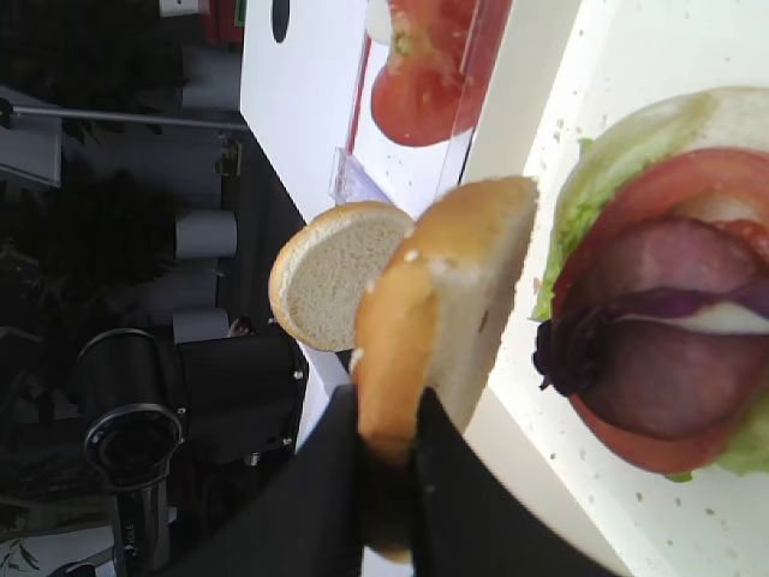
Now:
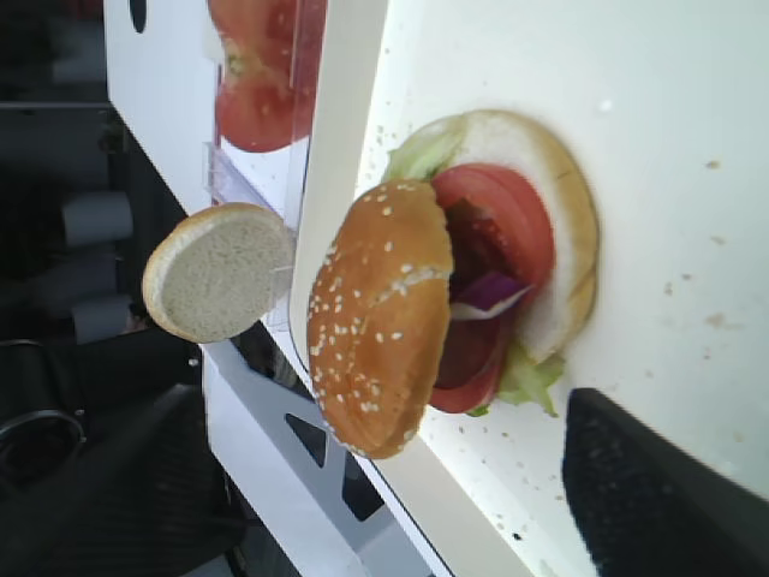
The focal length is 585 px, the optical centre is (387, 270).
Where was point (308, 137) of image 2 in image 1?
[471, 130]
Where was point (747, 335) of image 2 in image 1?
out of view
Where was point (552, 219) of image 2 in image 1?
out of view
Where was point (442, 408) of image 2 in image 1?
[640, 462]
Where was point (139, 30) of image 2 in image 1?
[279, 40]
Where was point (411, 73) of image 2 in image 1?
[614, 55]
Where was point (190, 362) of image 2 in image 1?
[295, 374]
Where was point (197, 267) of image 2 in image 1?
[328, 267]
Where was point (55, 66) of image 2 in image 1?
[185, 92]
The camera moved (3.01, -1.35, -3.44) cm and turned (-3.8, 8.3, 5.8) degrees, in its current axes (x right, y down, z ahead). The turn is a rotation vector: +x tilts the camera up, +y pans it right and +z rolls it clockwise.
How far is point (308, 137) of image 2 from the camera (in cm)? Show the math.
Match in image 1: (471, 130)
Lens distortion: small
Corrected for the turn = (471, 130) rotated by (3.8, -8.3, -5.8) degrees = (370, 86)
Disparity in x = 370 − 308 = 62 px
Pixels from centre = 370 − 387 = -17 px
Depth = (focal length × move right − pixels from centre × move ahead) / disparity = (585 × 3.01 − (-17) × (-3.44)) / 62 = (1760.85 − 58.48) / 62 = 1702.37 / 62 = 27.5 cm
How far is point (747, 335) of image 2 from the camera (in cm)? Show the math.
Match in image 1: out of view, so can't triangulate
Estimated depth ≈ 15.0 cm
